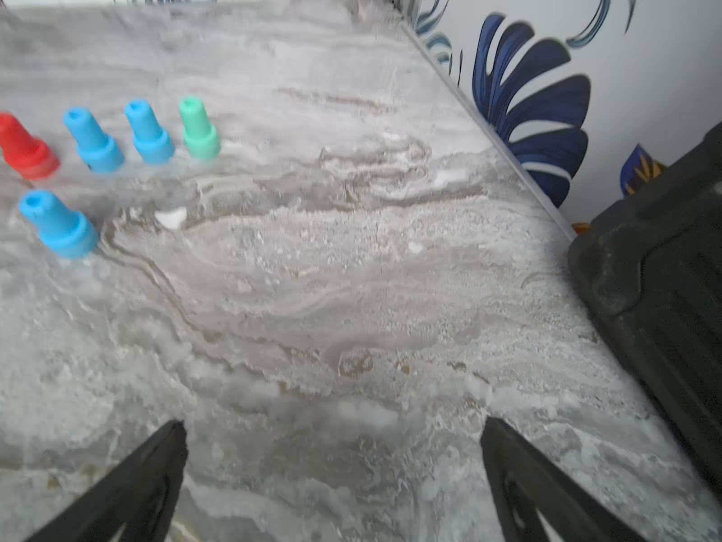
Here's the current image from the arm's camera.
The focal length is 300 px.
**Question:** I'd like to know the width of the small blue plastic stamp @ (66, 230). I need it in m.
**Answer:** I'd say 0.025 m.

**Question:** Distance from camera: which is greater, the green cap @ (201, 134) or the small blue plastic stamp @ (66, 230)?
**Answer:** The green cap is deeper.

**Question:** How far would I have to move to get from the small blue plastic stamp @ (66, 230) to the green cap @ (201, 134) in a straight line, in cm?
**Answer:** Just about 10.8 cm.

